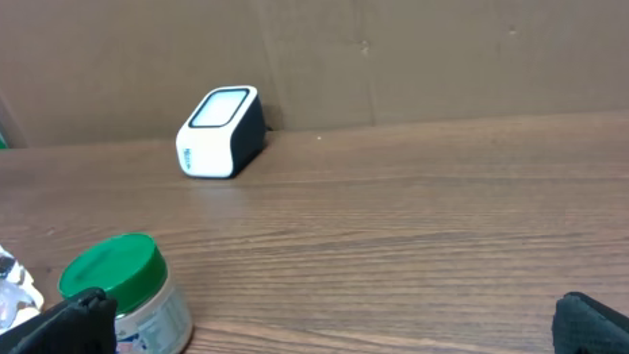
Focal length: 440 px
Tell me if pixel <50, 39> is nearer to the camera than 1 m. Answer: Yep.
Please verify whether the lens is less than 0.47 m from pixel <294, 119>. Answer: Nope.
Does pixel <375, 229> appear closer to the camera than pixel <524, 110> in this picture? Answer: Yep.
Give the 3D distance separating pixel <407, 123> and pixel <68, 64>. Answer: Approximately 0.613 m.
Looking at this photo, would you say pixel <407, 123> is nearer to the camera than pixel <68, 64>? Answer: Yep.
